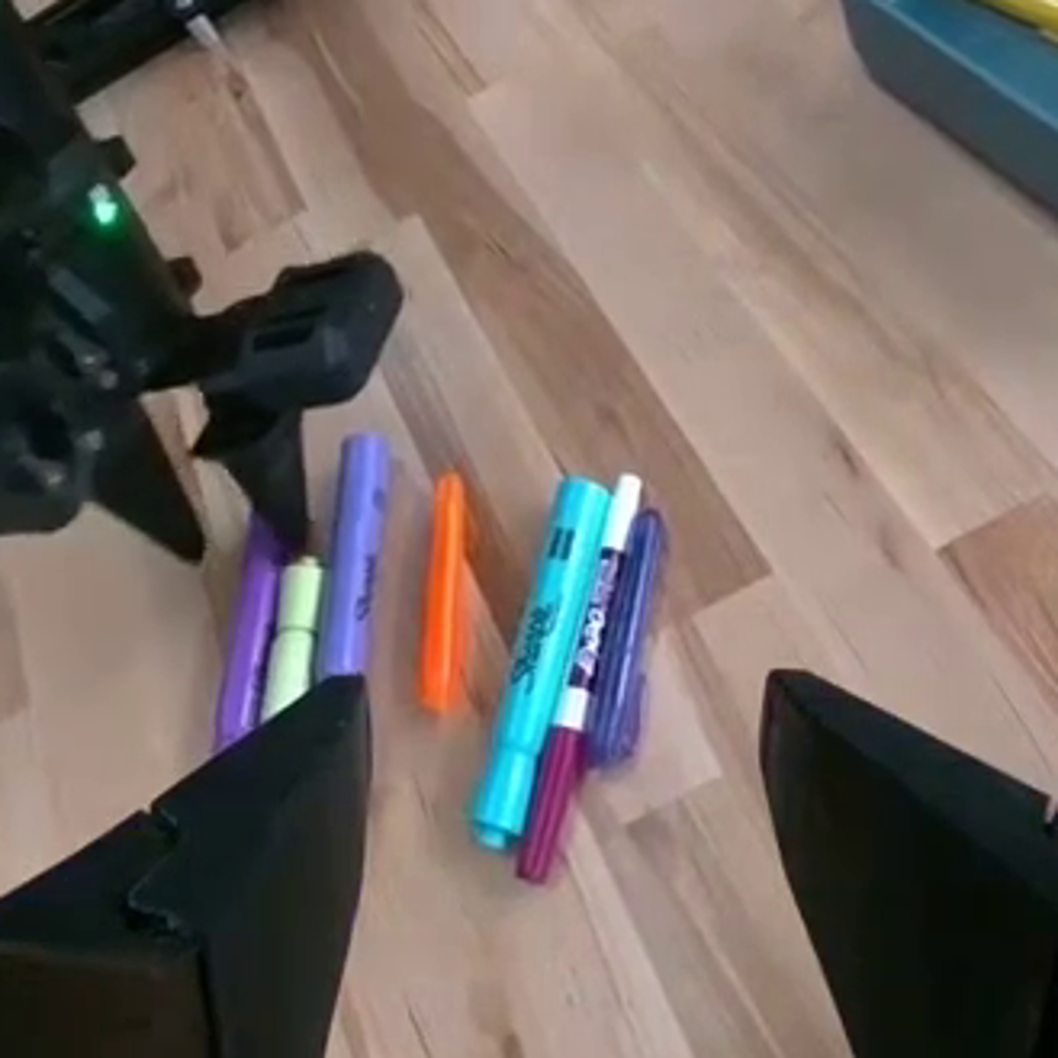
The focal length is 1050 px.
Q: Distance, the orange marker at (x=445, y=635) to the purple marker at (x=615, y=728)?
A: That's roughly 0.068 m.
